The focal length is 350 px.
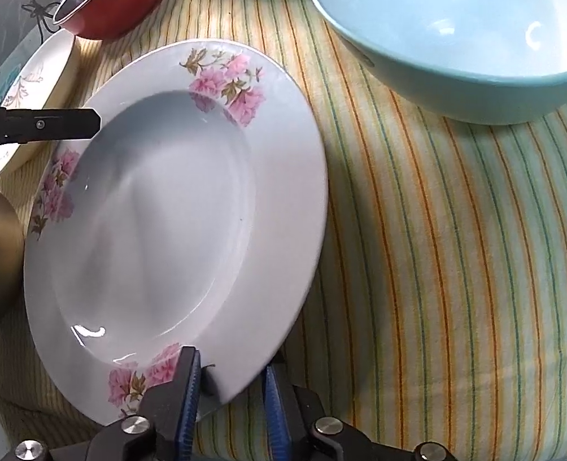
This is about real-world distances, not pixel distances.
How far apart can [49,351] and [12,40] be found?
63.8cm

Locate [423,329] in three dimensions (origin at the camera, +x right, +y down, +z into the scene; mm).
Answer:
(53, 35, 119)

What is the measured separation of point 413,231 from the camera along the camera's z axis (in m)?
0.129

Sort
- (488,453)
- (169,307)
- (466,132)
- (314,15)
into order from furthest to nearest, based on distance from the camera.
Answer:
(314,15), (169,307), (466,132), (488,453)

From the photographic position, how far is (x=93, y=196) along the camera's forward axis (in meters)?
0.191

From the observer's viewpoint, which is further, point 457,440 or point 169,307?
point 169,307

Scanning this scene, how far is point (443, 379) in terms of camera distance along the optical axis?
111mm

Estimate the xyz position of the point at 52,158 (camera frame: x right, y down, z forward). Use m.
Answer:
(-0.154, -0.054, 0.197)

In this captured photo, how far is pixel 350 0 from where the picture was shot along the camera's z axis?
117mm

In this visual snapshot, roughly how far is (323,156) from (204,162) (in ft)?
0.224

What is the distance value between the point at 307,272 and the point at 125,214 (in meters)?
0.120

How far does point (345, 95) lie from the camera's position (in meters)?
0.154

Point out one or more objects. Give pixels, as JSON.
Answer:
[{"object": "pale blue bowl", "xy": [462, 15]}]

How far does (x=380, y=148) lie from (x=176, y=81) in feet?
0.353

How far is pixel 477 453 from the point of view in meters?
0.097

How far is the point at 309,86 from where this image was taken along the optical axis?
16.3cm

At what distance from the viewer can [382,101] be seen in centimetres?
14.6

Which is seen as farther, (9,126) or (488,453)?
(9,126)
